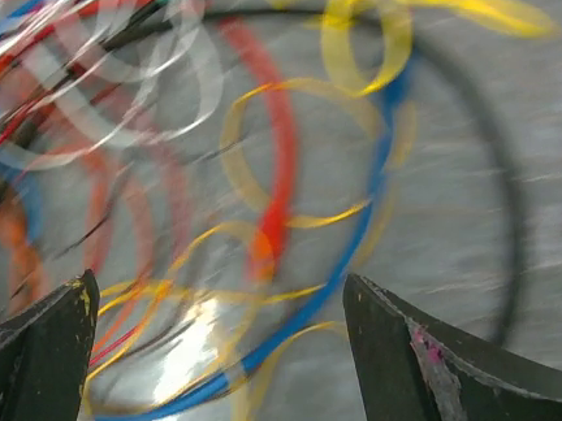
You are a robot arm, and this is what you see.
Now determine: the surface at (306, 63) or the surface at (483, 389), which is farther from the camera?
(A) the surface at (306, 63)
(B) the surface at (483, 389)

A

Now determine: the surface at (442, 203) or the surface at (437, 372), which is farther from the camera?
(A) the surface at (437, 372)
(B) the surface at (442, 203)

B

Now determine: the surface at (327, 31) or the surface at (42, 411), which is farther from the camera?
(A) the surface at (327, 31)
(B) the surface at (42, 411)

A

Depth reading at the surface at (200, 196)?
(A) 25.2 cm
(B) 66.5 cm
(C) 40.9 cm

A

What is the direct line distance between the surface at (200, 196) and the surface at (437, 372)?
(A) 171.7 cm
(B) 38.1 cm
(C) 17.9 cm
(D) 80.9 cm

C

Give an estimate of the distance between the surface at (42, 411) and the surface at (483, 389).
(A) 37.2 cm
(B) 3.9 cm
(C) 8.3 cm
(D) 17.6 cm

C

